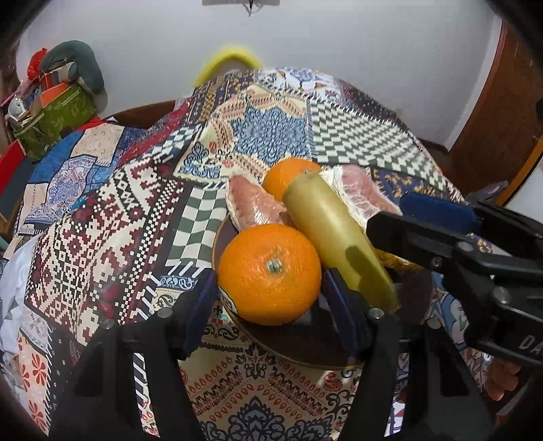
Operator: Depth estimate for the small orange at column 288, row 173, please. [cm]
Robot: About 17.1 cm.
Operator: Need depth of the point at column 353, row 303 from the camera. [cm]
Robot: About 8.0 cm.
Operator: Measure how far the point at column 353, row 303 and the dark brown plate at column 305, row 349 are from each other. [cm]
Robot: About 5.3 cm.
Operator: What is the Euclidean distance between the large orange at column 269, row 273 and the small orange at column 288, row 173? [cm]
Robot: About 9.6 cm.
